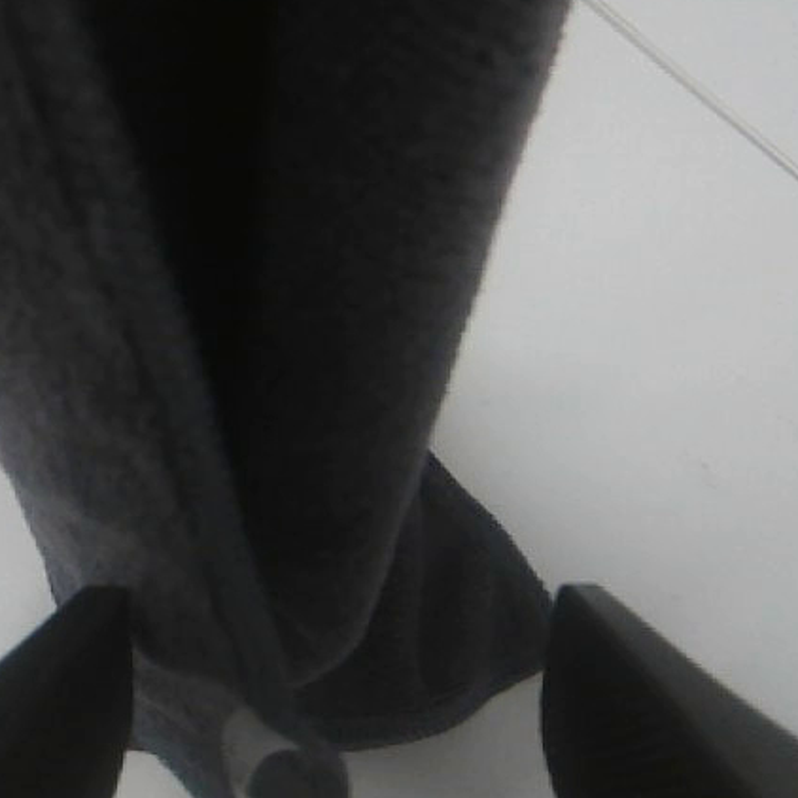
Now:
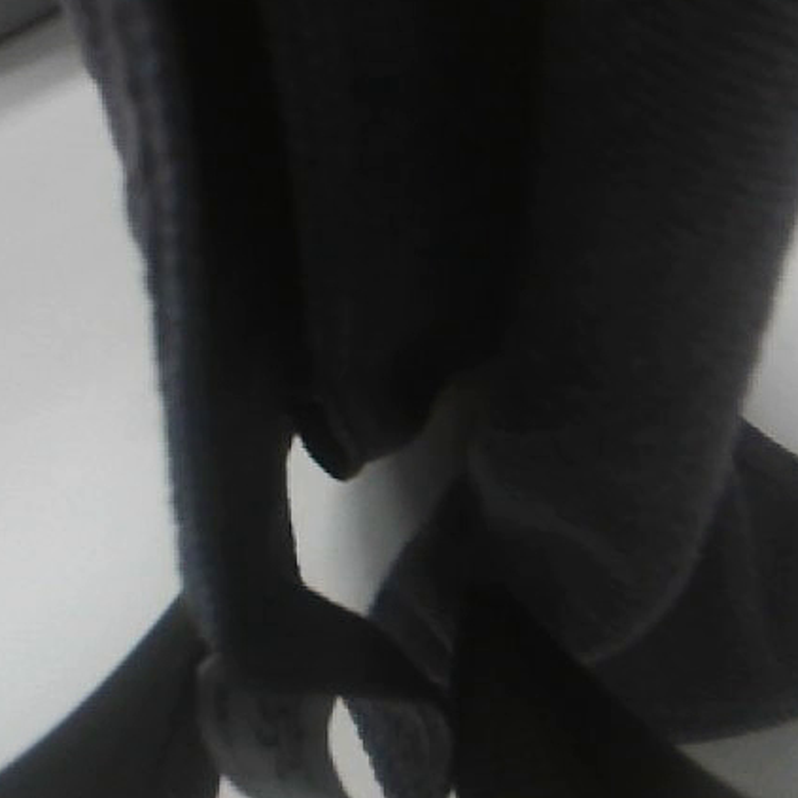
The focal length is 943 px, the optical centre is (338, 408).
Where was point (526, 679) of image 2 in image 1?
on the gripper
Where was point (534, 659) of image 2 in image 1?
on the gripper
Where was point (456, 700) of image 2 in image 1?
on the gripper
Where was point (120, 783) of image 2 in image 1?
on the gripper
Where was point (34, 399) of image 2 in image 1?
out of view
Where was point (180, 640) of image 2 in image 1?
on the gripper
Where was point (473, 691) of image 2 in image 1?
on the gripper
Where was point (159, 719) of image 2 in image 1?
on the gripper
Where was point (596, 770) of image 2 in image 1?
on the gripper
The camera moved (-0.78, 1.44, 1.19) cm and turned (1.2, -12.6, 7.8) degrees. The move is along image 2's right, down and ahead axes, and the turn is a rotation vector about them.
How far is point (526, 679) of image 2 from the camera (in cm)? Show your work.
Same point in image 1: it moves with the camera, so can't triangulate
Depth ≈ 9.2 cm
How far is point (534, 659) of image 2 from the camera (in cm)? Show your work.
Same point in image 1: it moves with the camera, so can't triangulate
Depth ≈ 9.6 cm
